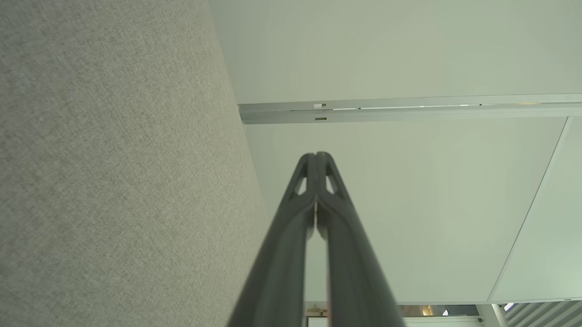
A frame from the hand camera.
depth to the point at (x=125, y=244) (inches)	7.5
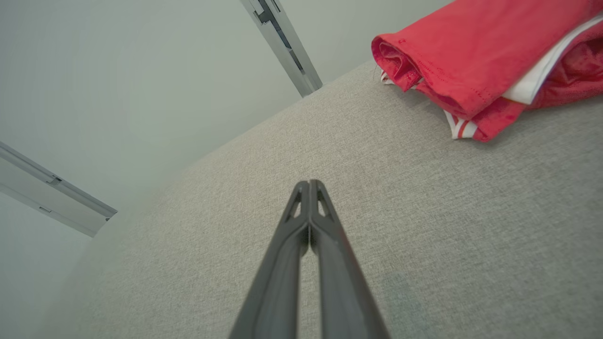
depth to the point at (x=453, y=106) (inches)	7.1
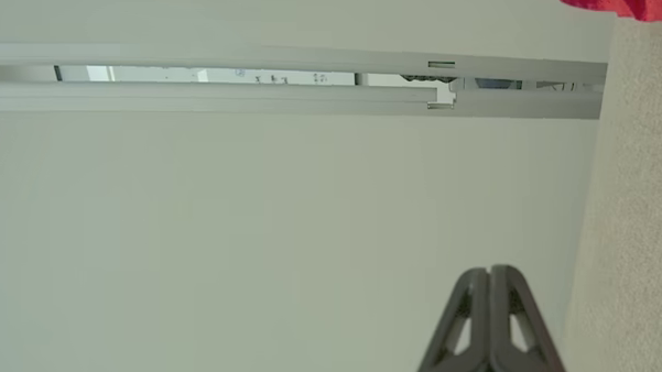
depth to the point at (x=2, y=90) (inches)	30.6
